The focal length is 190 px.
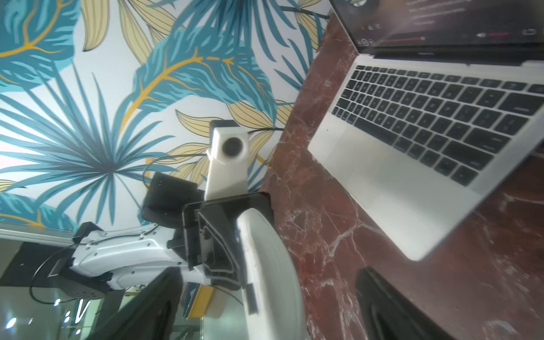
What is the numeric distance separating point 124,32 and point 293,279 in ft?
2.186

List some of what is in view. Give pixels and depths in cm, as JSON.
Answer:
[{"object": "mouse", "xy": [268, 265], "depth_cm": 11.7}, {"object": "laptop", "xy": [426, 132], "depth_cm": 24.4}]

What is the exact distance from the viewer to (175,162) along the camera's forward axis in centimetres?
64.6

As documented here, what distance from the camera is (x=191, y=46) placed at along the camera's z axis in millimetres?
547

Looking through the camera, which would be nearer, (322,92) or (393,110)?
(393,110)

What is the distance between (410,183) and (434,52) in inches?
6.57

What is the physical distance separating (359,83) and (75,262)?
58.9cm

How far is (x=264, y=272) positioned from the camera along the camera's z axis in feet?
0.367

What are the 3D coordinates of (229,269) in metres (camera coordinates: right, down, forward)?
(-0.032, 0.080, 0.161)

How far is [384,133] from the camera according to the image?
0.979 feet

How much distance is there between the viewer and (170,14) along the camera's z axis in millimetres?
511

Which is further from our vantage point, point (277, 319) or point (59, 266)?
point (59, 266)

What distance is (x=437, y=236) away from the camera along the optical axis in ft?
0.676

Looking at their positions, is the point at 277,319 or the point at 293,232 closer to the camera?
the point at 277,319

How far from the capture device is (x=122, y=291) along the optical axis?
0.410 metres

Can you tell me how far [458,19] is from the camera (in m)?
0.203

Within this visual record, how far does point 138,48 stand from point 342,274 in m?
0.688

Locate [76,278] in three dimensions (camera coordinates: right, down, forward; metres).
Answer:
(-0.327, 0.178, 0.327)
